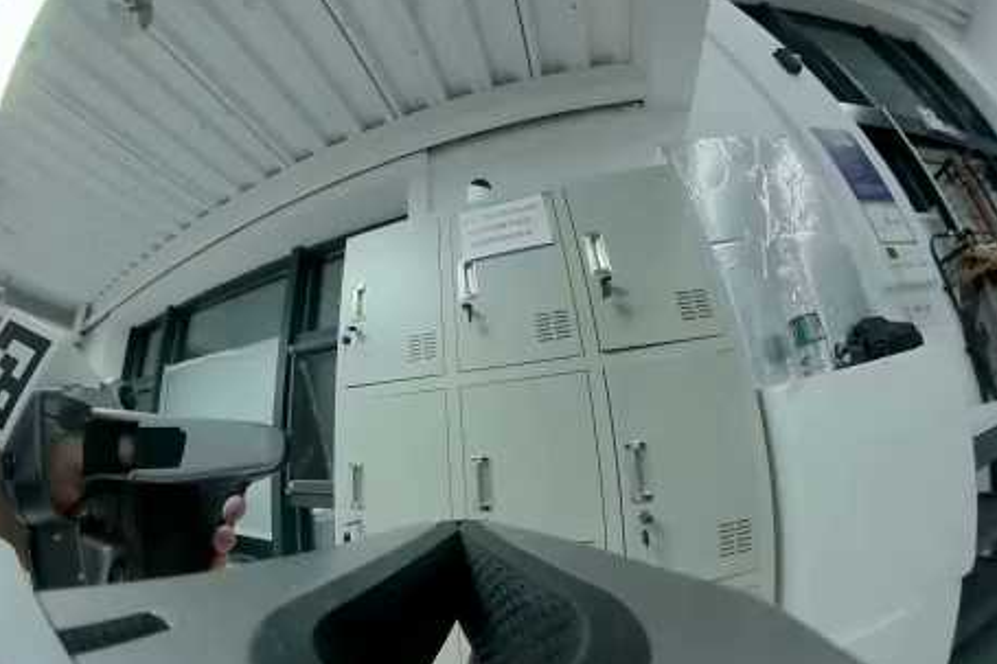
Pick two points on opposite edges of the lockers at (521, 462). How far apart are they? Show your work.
Physical span ≈ 25.7 cm
Opposite edges: (465, 466), (598, 458)
Span in the image = sqrt((598 - 465)^2 + (466 - 458)^2) = 133 px
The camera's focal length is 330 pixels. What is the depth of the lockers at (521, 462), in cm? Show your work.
Depth = focal length * physical span / span in the image = 330 * 25.7 / 133 = 63.8 cm
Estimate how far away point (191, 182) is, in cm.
157.1
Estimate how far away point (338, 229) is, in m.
1.91
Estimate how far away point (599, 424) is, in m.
0.59
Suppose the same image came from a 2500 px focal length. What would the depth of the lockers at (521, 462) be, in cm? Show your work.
Depth = focal length * physical span / span in the image = 2500 * 25.7 / 133 = 483.1 cm
